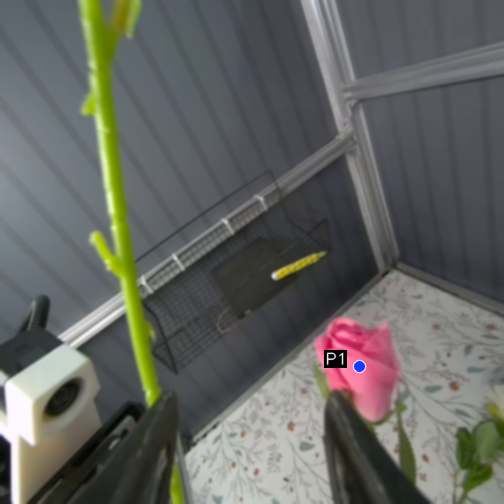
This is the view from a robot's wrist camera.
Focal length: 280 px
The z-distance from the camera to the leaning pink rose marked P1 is 0.168 meters.
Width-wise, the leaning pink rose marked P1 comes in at 0.044 meters.
